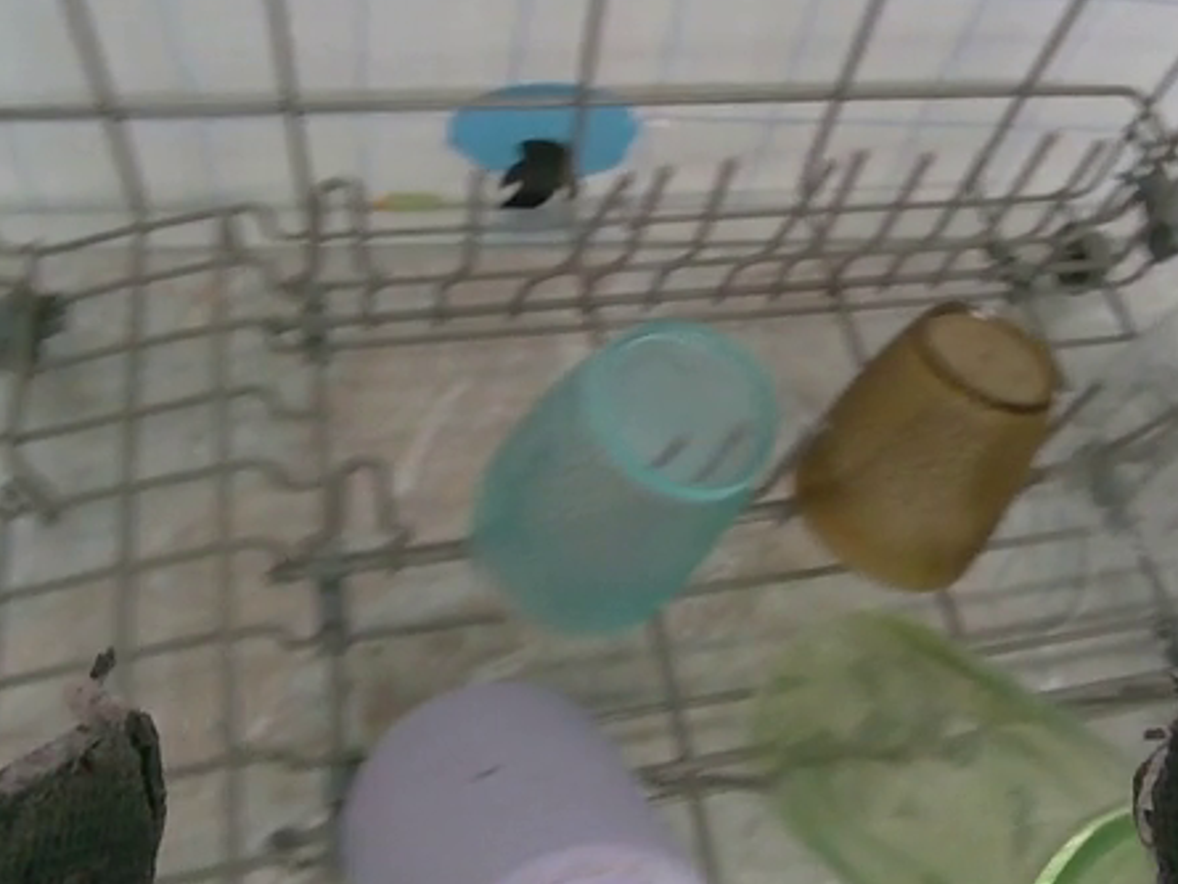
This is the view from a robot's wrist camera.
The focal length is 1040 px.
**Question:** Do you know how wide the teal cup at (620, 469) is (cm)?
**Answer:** ~6.6 cm

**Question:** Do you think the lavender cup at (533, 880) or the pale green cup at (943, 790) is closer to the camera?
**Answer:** the lavender cup

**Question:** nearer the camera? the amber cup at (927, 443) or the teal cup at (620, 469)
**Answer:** the teal cup

